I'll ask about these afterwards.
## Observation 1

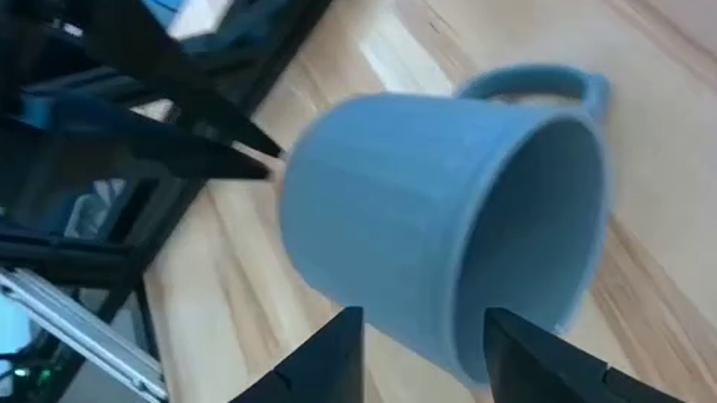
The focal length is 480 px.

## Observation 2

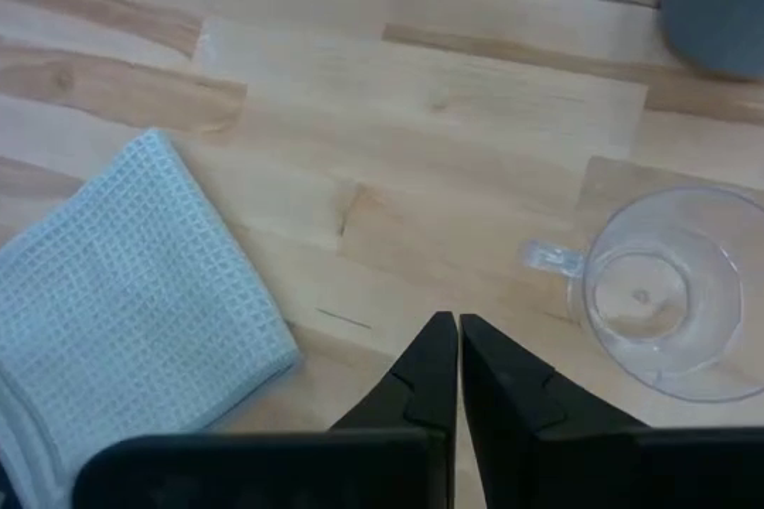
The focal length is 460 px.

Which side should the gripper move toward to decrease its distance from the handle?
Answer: Right.
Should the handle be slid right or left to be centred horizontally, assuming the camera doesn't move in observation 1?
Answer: Left.
